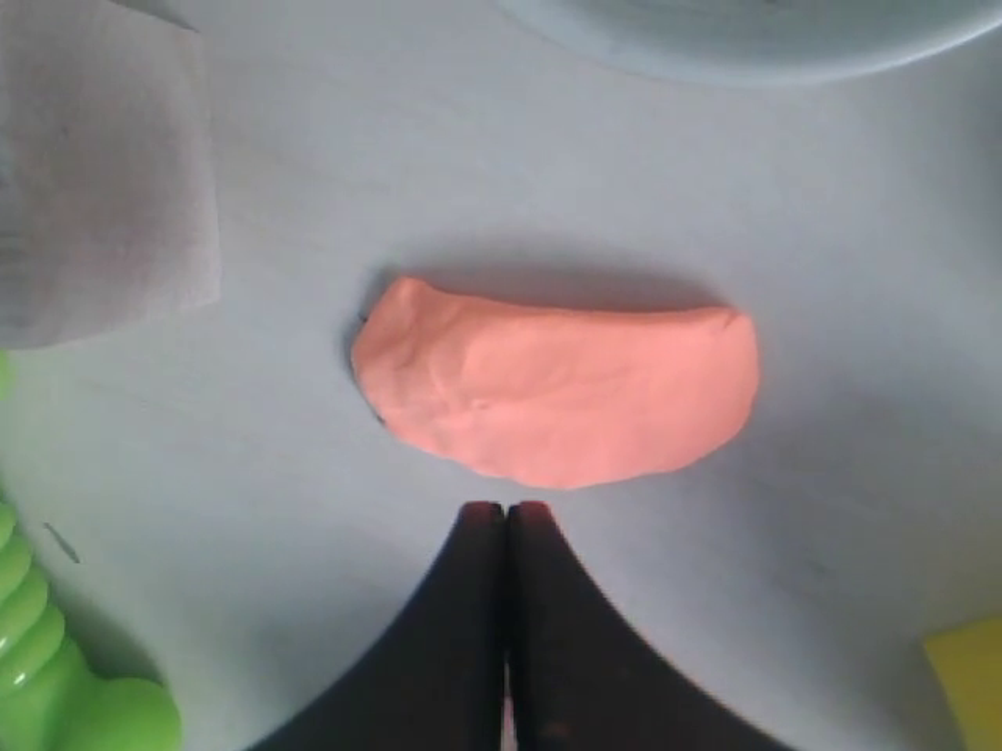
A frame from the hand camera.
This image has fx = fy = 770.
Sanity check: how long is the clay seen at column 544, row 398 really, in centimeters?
8.9 centimeters
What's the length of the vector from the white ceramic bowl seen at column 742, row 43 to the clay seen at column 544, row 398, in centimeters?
8.2 centimeters
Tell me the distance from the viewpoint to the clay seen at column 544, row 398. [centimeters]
16.9 centimeters
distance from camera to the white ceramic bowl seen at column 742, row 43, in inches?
4.5 inches
